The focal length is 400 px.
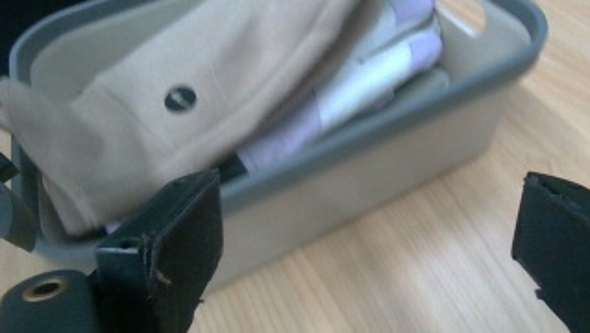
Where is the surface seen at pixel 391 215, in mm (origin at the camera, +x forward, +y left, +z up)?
(241, -59, -30)

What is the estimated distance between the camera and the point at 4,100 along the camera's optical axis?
0.622 ft

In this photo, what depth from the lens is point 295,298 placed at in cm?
22.1

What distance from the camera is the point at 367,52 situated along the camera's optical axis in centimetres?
23.0

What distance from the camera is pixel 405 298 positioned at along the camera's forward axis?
8.28 inches

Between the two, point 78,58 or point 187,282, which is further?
point 78,58

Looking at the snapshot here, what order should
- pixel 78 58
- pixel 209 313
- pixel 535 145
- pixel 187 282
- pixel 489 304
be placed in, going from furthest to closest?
1. pixel 78 58
2. pixel 535 145
3. pixel 209 313
4. pixel 489 304
5. pixel 187 282

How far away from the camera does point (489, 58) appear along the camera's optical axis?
242 mm

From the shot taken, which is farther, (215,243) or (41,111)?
(41,111)

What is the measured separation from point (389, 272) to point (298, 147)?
86 mm

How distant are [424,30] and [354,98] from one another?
0.220ft

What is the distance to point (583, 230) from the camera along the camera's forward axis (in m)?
0.069

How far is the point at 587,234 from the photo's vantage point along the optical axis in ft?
0.224

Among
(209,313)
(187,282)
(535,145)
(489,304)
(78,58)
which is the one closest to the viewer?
(187,282)

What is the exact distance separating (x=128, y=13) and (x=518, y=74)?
248mm

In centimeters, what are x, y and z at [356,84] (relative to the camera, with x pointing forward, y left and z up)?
(22.3, -3.4, 4.6)

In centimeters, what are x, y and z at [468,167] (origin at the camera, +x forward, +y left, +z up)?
(25.2, -11.3, -0.1)

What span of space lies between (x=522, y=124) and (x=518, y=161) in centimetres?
3.4

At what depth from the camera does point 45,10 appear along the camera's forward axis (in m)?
1.088

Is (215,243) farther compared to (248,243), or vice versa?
(248,243)

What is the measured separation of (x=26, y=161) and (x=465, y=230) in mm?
228

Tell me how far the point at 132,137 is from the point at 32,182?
0.046 metres

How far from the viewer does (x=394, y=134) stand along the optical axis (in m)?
0.180
